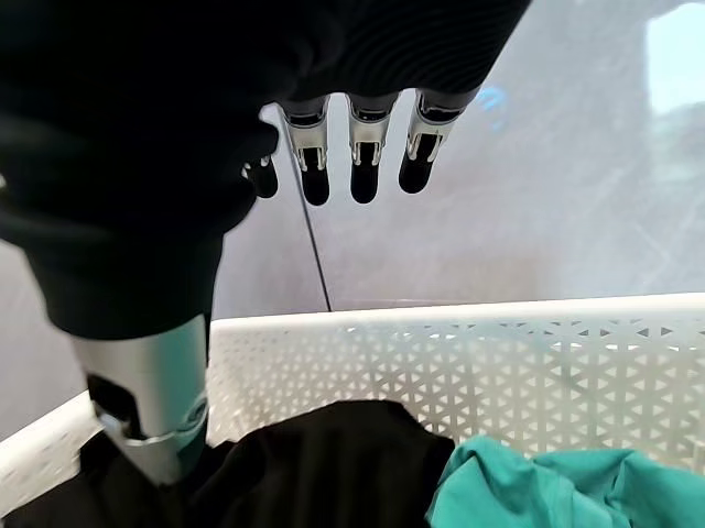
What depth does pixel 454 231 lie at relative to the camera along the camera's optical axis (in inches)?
18.45

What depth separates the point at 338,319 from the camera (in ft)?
0.861

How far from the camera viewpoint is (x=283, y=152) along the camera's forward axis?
573 mm

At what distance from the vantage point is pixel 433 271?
0.499 metres

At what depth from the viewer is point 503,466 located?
174 millimetres

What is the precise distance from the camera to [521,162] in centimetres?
40.7

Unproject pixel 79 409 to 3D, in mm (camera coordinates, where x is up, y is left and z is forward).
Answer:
(-77, 152, 209)

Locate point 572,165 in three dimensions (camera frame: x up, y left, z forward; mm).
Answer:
(127, -260, 383)

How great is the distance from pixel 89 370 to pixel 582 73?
477 mm

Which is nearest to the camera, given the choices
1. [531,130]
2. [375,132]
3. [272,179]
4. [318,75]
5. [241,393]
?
[318,75]

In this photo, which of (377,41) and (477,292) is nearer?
(377,41)

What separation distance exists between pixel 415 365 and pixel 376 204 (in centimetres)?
31.5

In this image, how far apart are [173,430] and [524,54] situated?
18.71 inches

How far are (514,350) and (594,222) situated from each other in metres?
0.256

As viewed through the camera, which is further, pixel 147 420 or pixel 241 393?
pixel 241 393

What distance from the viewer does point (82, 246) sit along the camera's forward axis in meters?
0.049

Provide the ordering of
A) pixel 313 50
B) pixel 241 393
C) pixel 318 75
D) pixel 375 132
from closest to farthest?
1. pixel 313 50
2. pixel 318 75
3. pixel 375 132
4. pixel 241 393

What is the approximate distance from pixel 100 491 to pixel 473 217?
0.446 metres

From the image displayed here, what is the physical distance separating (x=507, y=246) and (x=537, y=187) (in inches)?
3.00

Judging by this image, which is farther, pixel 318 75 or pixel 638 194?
pixel 638 194

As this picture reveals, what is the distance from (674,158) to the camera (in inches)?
13.33

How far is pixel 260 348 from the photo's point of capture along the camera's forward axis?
299 mm

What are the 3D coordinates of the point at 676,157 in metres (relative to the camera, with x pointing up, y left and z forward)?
(0.121, -0.334, 0.337)
